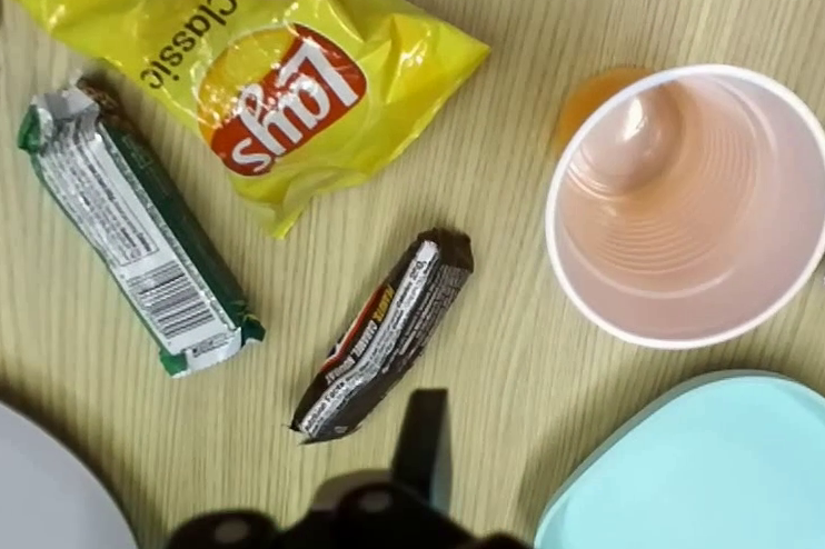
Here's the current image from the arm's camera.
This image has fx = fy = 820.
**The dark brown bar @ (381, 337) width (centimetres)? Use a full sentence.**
To fit around the dark brown bar @ (381, 337), the fingers should spread 3.5 centimetres.

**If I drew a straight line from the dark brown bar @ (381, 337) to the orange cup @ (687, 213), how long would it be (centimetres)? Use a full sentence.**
The distance from the dark brown bar @ (381, 337) to the orange cup @ (687, 213) is 14.3 centimetres.

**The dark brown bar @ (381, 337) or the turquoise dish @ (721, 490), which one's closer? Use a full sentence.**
Comparing the turquoise dish @ (721, 490) with the dark brown bar @ (381, 337), the nearer to the camera is the dark brown bar.

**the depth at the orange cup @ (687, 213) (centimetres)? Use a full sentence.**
From the viewpoint of this photo, the orange cup @ (687, 213) is 33.2 centimetres away.

